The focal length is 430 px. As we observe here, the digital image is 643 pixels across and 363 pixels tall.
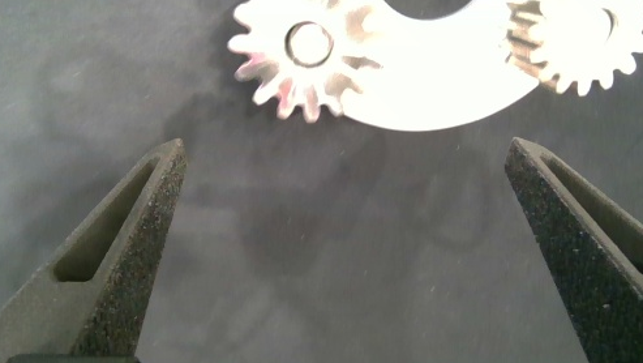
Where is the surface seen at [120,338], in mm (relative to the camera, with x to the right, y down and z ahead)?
(-39, 30, 81)

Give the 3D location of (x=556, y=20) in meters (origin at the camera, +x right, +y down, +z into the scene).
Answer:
(0.074, -0.051, 0.135)

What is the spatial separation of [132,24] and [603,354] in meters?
0.181

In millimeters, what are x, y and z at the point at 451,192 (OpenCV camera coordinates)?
(62, 5, 203)

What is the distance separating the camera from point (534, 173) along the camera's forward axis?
0.112 meters

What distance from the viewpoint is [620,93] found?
183 millimetres

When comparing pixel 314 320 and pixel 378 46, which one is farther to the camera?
pixel 314 320

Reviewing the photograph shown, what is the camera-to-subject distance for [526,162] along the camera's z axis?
11.7 centimetres

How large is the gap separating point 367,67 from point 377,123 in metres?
0.040

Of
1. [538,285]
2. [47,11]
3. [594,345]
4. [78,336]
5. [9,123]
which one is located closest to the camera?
[78,336]

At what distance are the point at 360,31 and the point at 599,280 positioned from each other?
9.4 cm

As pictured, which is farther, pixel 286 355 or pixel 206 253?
pixel 286 355

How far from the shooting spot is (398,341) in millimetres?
245

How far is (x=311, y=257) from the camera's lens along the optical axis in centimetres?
21.8

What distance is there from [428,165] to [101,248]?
14.6cm

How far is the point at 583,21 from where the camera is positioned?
5.32 inches

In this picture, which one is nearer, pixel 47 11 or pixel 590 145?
pixel 47 11

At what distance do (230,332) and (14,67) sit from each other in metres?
0.168

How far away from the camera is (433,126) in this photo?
0.178 metres

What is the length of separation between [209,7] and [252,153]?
2.51 inches

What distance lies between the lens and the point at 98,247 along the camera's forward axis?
0.087 metres

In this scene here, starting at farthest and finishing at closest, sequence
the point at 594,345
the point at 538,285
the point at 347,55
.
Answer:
the point at 538,285 > the point at 347,55 > the point at 594,345

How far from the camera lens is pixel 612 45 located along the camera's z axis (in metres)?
0.139
